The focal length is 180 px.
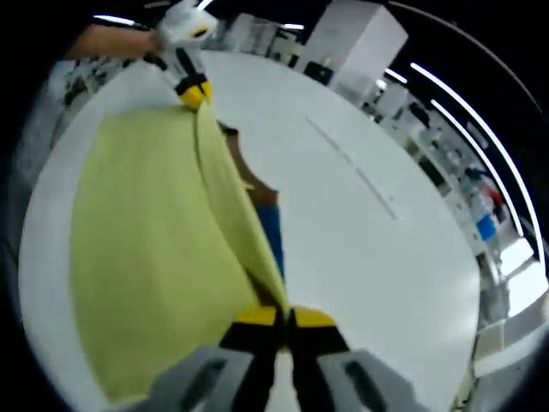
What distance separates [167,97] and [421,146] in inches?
95.77

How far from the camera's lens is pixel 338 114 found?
0.515 metres

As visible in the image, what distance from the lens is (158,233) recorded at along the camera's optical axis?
12.0 cm

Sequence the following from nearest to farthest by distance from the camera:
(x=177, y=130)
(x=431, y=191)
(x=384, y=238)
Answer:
1. (x=177, y=130)
2. (x=384, y=238)
3. (x=431, y=191)

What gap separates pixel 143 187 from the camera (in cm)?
13.2

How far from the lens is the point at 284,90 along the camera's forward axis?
47.5 cm

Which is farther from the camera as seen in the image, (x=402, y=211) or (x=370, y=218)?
(x=402, y=211)

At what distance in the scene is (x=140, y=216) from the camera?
11.7 centimetres

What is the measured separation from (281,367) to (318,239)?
12.5 cm

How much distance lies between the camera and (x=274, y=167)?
0.720ft

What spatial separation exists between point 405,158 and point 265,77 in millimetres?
645

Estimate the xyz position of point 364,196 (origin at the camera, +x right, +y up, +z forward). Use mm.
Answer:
(131, 38, 261)

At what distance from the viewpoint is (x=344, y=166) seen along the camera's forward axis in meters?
0.294

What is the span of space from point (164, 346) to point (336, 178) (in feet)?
0.929

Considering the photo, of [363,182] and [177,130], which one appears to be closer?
[177,130]

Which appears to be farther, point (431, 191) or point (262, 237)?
point (431, 191)

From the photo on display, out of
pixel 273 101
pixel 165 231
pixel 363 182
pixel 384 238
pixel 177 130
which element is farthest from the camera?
pixel 273 101

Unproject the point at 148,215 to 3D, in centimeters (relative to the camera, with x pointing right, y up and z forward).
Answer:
(-11.2, 0.5, 12.2)

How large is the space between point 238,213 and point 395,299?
202mm

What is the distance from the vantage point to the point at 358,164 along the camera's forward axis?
32.0 cm

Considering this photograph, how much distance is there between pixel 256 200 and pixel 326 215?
0.272 feet

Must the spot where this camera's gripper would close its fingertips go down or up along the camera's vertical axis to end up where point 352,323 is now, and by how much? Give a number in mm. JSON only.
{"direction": "down", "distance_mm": 39}

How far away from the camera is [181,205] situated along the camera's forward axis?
13.8 cm

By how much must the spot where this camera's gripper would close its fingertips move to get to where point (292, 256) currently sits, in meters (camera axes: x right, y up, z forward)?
(-0.002, 0.024, 0.030)

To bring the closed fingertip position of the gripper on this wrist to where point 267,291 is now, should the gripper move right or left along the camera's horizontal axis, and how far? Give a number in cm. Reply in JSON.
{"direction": "left", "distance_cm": 2.1}

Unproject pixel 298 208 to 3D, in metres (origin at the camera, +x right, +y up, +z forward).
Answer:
(0.018, 0.014, 0.194)

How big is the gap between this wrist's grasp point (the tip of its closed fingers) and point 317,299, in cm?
2.8
